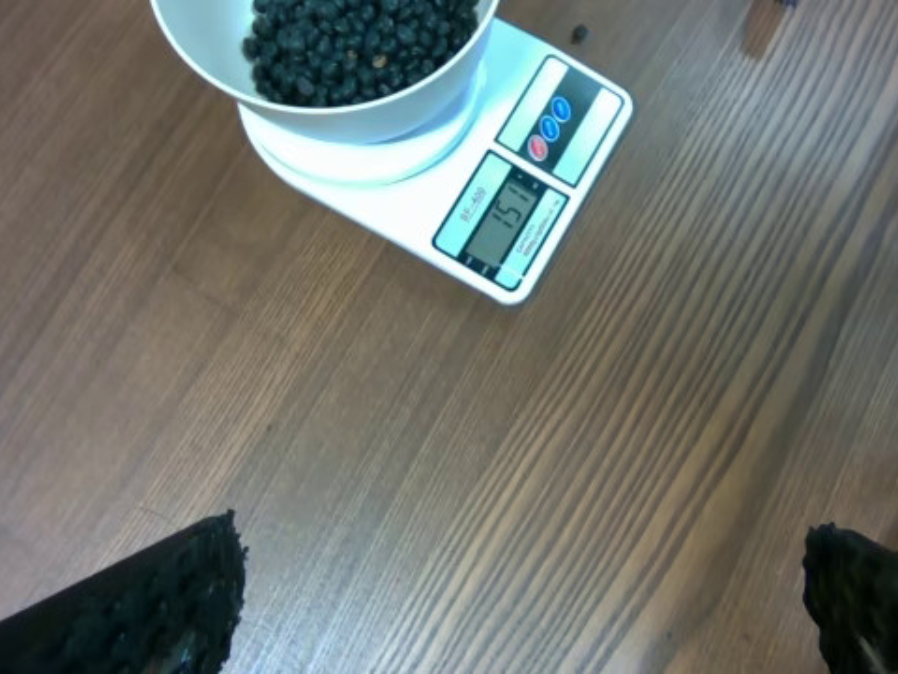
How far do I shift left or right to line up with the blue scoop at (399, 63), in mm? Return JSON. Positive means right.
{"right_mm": null}
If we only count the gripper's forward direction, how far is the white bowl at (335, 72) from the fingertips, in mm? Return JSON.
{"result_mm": 272}
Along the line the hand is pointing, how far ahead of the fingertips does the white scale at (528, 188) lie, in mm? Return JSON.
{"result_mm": 285}
